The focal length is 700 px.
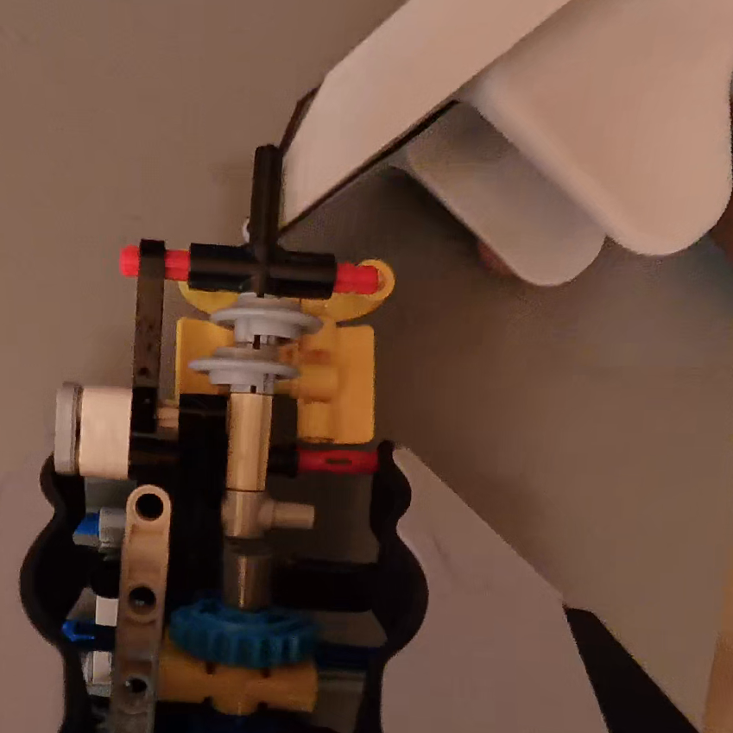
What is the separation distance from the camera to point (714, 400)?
206 millimetres

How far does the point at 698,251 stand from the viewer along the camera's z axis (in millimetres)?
212

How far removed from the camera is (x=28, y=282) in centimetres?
15.1

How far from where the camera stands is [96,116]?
16.4 centimetres

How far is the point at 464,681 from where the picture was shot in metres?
0.08

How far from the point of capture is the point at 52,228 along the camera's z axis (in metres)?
0.16

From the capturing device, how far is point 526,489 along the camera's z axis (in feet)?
0.60

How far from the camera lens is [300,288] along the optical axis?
12.0cm

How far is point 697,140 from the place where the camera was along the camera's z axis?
0.461 ft
